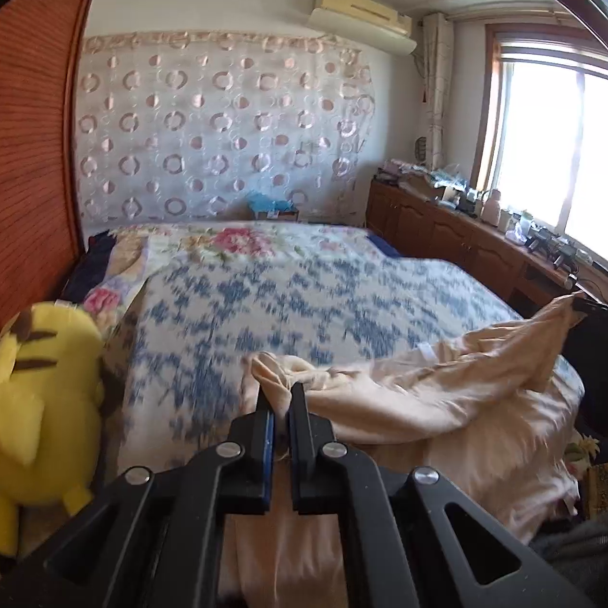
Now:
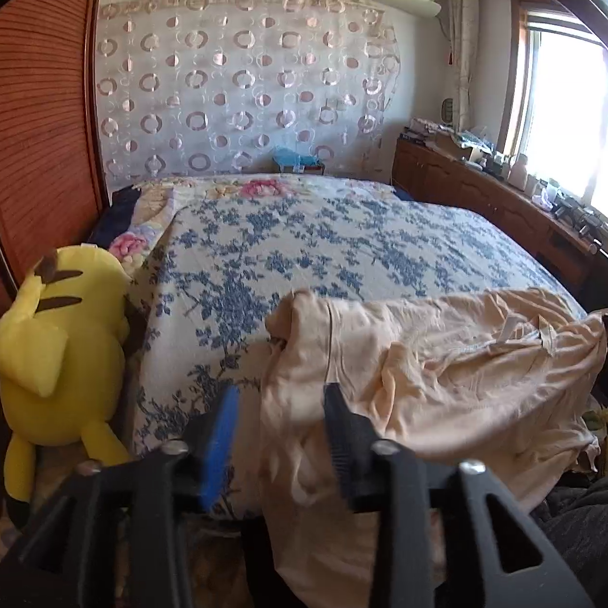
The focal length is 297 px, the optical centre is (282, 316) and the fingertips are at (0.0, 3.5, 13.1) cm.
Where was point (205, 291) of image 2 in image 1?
[177, 376]
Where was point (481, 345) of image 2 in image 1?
[447, 404]
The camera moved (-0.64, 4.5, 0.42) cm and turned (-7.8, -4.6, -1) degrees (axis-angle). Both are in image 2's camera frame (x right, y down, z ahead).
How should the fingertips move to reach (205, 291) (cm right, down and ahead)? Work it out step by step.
Match in image 1: (177, 376)
Lens distortion: too large to triangulate
Depth by eye ≈ 29.1 cm
Right of the camera ≈ -7.7 cm
Down from the camera ≈ -2.5 cm
Offset = (right, down, depth) - fingertips = (-7.7, -2.5, 29.1) - (0.0, 3.5, 13.1) = (-7.7, -6.0, 16.0) cm
Between the fingers? no
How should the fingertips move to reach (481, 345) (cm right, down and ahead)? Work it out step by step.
Match in image 1: (447, 404)
Lens distortion: too large to triangulate
Depth by eye ≈ 23.2 cm
Right of the camera ≈ 18.7 cm
Down from the camera ≈ 2.7 cm
Offset = (right, down, depth) - fingertips = (18.7, 2.7, 23.2) - (0.0, 3.5, 13.1) = (18.7, -0.8, 10.1) cm
Between the fingers? no
